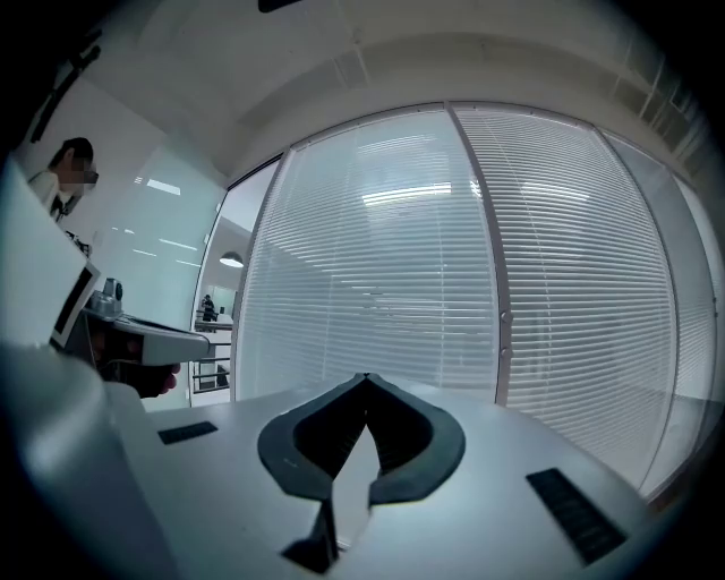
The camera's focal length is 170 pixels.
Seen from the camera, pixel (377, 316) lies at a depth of 51.0 cm.
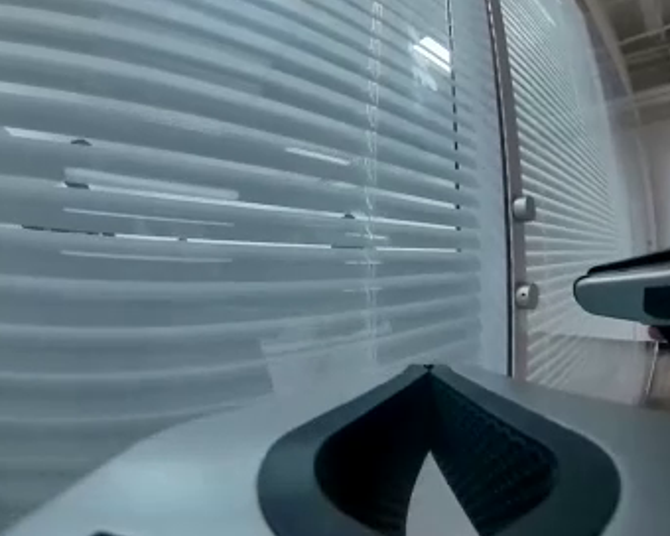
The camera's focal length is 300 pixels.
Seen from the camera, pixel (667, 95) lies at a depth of 135.3 cm.
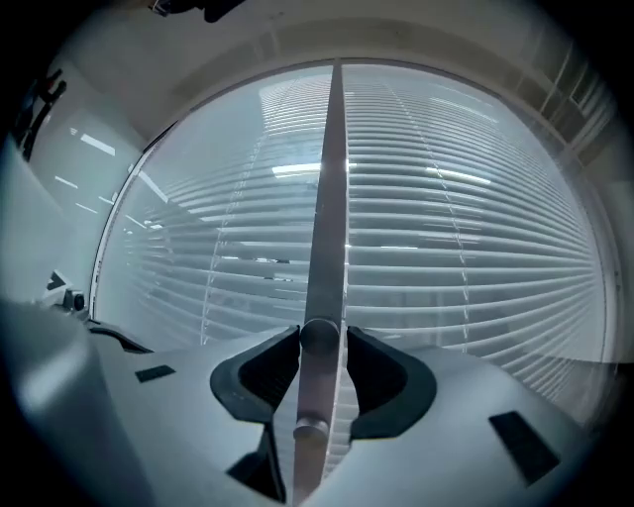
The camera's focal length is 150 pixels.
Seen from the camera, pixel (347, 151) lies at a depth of 18.1 cm.
